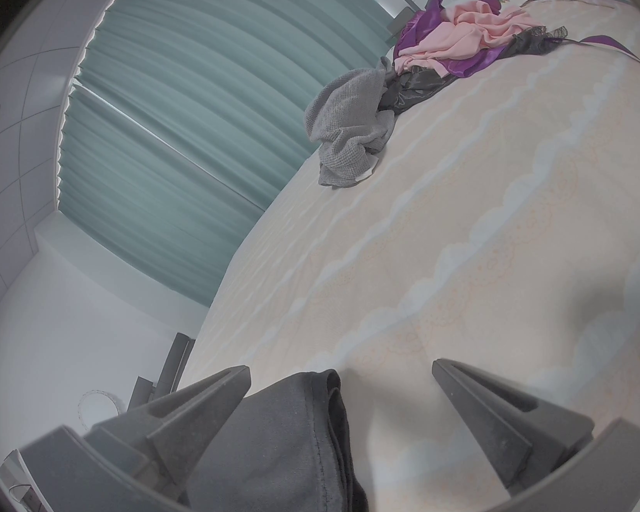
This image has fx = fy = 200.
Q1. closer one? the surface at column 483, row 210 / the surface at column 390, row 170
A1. The surface at column 483, row 210

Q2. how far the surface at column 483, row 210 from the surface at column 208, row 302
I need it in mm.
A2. Approximately 2792 mm

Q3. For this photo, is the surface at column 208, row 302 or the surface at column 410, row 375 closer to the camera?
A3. The surface at column 410, row 375

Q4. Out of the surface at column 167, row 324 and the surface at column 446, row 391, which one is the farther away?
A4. The surface at column 167, row 324

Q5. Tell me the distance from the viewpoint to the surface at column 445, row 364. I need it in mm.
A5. Approximately 65 mm

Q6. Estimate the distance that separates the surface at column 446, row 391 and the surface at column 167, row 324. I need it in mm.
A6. Approximately 2655 mm

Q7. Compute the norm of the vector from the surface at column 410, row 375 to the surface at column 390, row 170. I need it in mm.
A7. Approximately 199 mm

